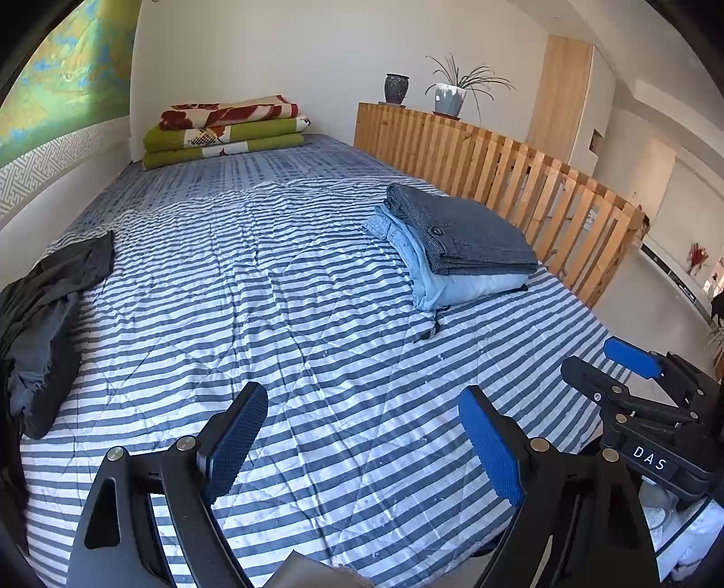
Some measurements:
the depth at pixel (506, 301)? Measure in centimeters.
49.6 centimeters
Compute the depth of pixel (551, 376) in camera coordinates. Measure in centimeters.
37.4 centimeters
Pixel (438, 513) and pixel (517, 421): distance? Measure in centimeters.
17.1 centimeters
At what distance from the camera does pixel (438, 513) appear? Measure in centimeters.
22.9 centimeters
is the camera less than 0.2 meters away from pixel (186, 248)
no
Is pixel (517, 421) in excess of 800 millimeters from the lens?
no
